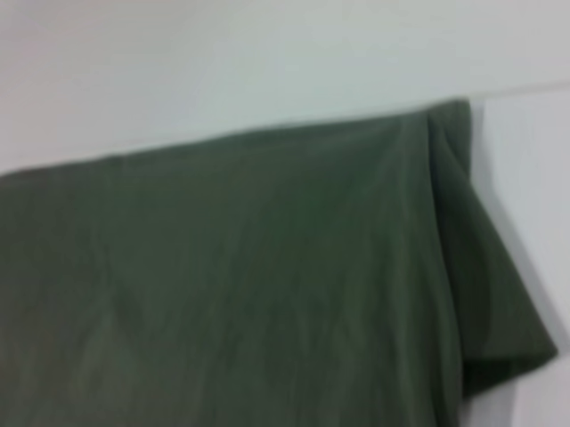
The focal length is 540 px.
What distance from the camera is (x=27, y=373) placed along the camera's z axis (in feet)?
1.177

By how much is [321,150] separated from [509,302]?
0.506 feet

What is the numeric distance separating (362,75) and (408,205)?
4.91 inches

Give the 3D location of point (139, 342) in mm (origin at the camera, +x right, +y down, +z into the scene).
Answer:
(-93, 78, 333)

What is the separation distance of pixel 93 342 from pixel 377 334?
0.615 ft

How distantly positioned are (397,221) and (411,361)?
0.255 ft

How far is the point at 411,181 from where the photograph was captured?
30.6 cm

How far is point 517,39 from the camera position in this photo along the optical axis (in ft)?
1.115

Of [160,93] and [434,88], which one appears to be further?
[160,93]

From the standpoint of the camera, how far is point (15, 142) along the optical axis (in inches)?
20.75

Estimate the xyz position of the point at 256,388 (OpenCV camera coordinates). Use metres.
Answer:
(-0.018, 0.091, 0.283)

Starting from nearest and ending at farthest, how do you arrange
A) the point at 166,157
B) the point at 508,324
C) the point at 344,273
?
the point at 508,324
the point at 344,273
the point at 166,157

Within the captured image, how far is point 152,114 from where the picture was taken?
18.02 inches

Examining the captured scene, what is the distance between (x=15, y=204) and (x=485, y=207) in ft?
1.265

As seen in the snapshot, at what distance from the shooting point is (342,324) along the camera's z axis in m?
0.281

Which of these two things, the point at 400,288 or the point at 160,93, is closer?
the point at 400,288

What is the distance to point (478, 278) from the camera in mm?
262

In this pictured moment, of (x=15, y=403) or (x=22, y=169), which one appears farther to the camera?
(x=22, y=169)

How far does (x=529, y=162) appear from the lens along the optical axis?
0.288m

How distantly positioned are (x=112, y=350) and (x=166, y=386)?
0.052 metres

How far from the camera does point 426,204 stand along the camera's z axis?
0.964ft

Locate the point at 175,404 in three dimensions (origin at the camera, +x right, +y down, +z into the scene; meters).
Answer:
(-0.063, 0.104, 0.298)

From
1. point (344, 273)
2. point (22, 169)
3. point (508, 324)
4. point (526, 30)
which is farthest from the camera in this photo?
point (22, 169)
